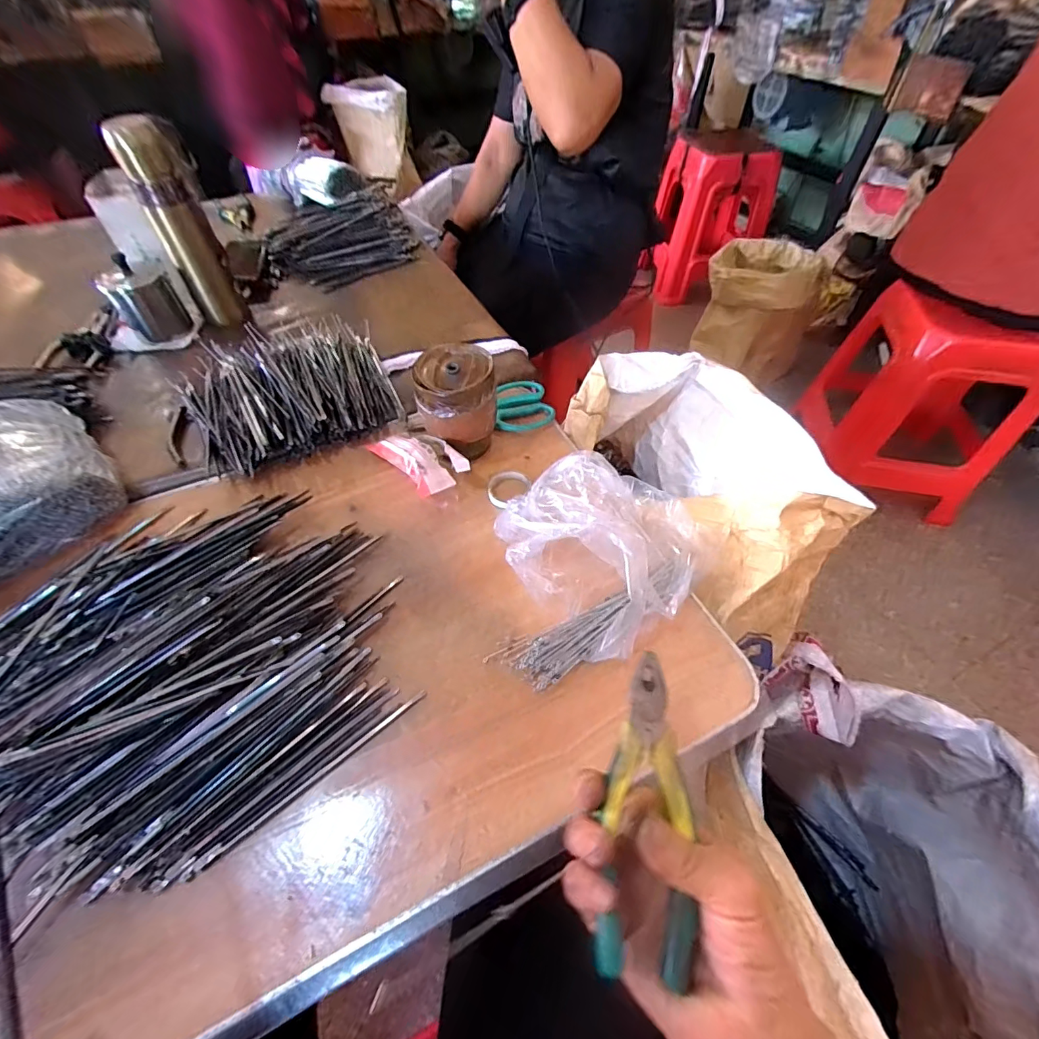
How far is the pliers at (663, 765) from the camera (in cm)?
25.8
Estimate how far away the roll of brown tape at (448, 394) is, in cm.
50.8
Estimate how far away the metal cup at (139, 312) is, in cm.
65.1
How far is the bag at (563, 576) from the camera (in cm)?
42.9
